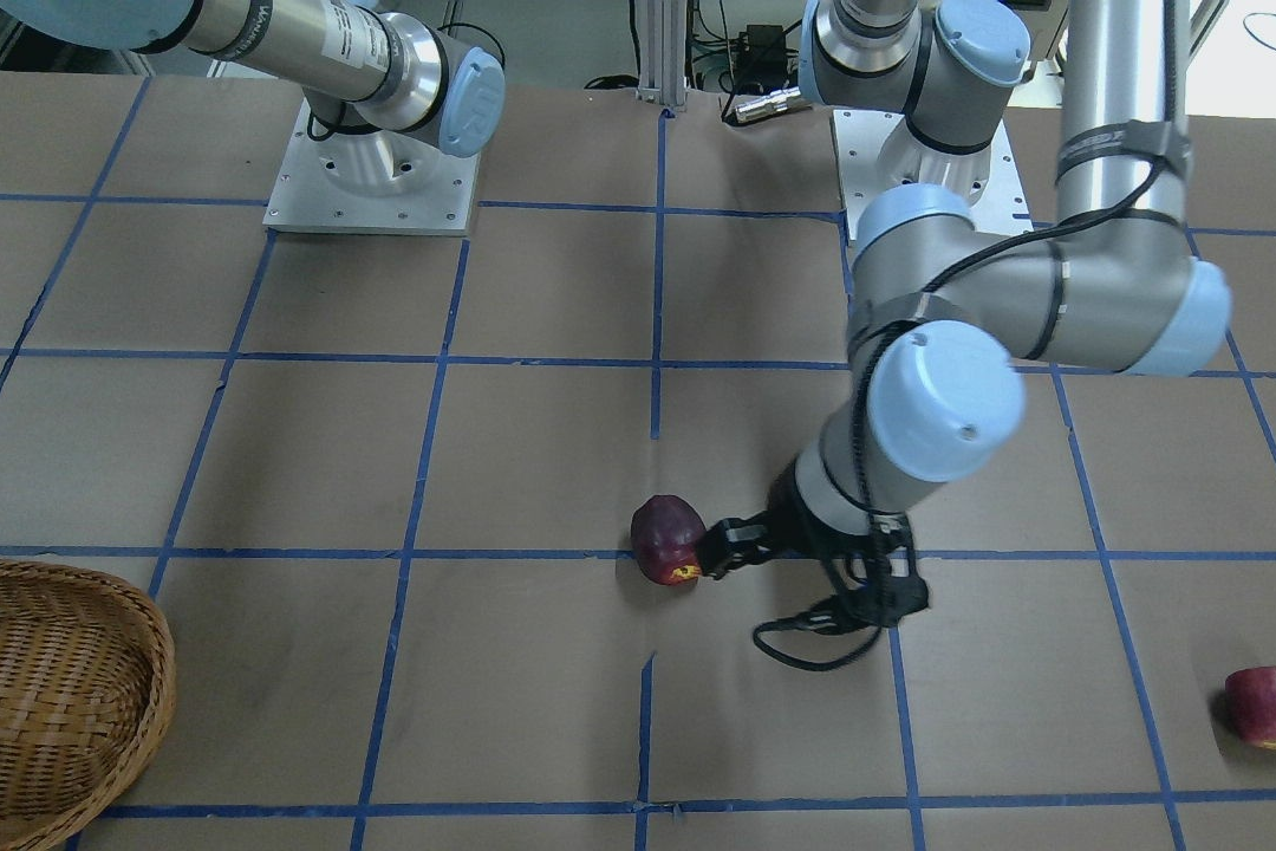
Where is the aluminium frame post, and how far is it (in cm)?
(662, 23), 108.6 cm
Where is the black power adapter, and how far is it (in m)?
(761, 56), 2.232 m
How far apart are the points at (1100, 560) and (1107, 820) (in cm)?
25.4
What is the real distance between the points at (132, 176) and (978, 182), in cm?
111.6
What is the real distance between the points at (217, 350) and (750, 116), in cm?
74.6
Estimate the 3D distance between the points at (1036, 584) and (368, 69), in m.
0.83
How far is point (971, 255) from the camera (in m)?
0.48
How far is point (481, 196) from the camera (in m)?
1.09
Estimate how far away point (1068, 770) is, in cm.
76.7
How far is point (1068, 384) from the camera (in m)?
0.98
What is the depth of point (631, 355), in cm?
97.6
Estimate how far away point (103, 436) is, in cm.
89.4
